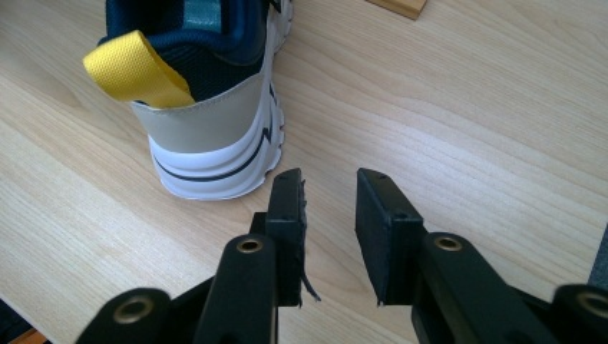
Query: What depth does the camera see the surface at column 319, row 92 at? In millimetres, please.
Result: 219 millimetres
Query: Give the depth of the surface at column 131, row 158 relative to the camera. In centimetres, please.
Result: 21.2 centimetres
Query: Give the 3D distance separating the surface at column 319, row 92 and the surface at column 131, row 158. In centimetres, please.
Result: 13.7 centimetres
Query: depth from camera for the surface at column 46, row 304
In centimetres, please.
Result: 18.6 centimetres
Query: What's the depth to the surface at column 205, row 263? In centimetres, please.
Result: 18.8 centimetres
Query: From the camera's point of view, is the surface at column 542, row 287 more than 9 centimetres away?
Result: yes
